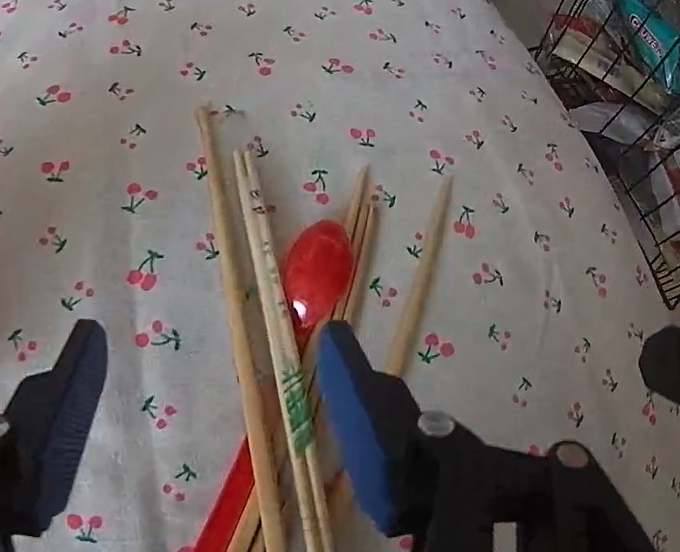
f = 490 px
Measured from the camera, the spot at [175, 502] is 0.159 m away.
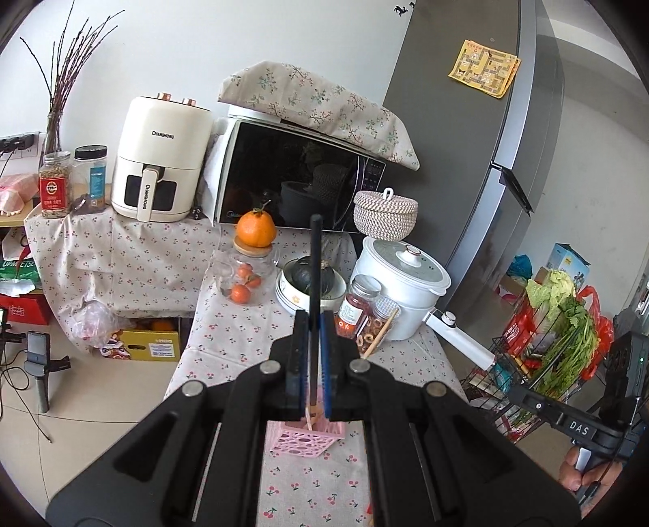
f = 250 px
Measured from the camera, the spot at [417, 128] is 0.775 m away.
